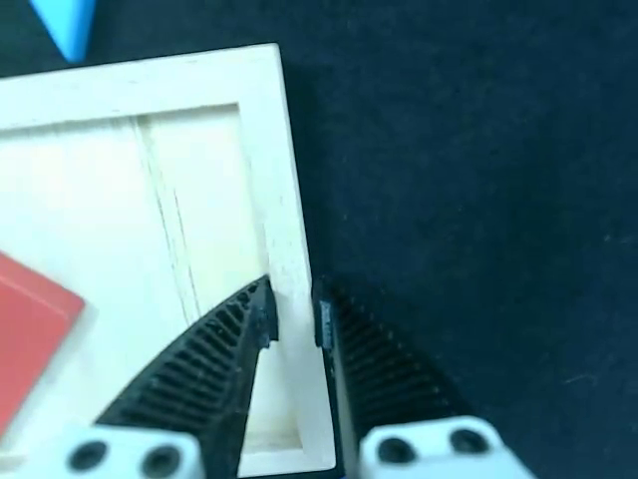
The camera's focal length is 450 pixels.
(1) What depth would a depth sensor at the camera report for the point at <160, 413> in centimetres? Roughly is fine. Spell it out.
Solution: Eight centimetres.
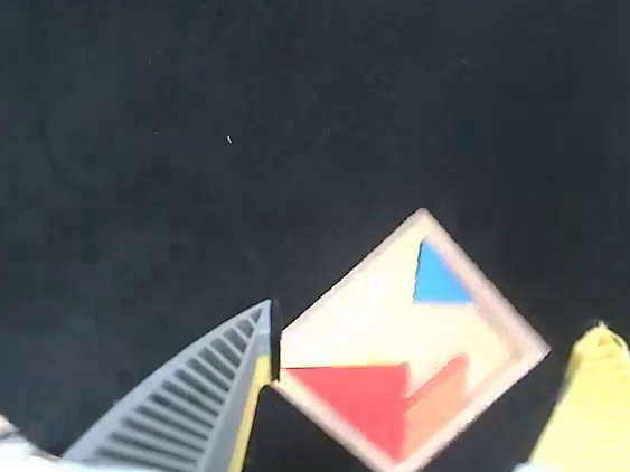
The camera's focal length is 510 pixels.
(2) What depth would a depth sensor at the camera report for the point at <193, 203> in centimetres? Roughly is fine. Spell it out.
Solution: Twenty-four centimetres.
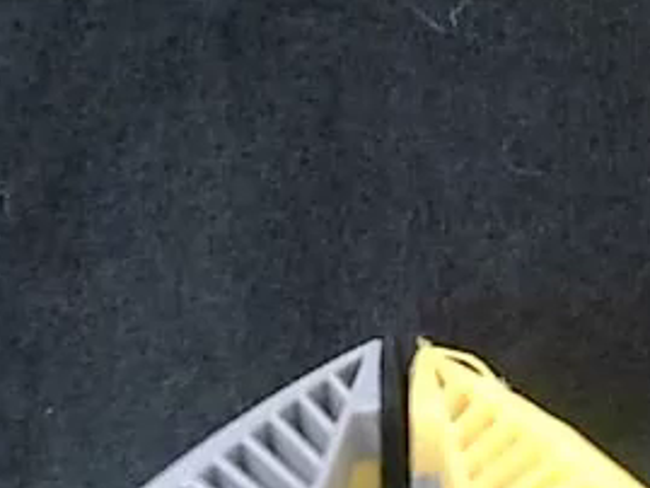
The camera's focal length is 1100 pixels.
(3) What depth would a depth sensor at the camera report for the point at <194, 276> in centimetres? Roughly is fine. Spell it out.
Solution: Fourteen centimetres.
